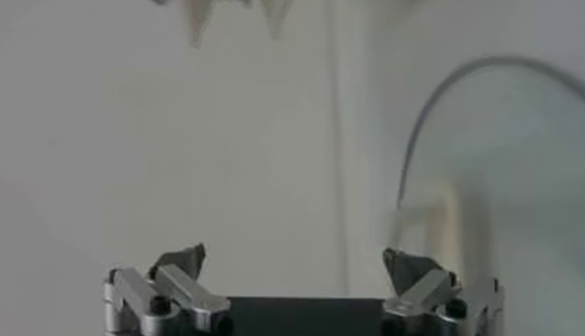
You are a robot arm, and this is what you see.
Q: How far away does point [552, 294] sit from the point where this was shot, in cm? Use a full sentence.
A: The camera sees point [552, 294] at a depth of 24.4 centimetres.
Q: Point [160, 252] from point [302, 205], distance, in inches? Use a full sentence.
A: Going straight from point [160, 252] to point [302, 205] covers 8.2 inches.
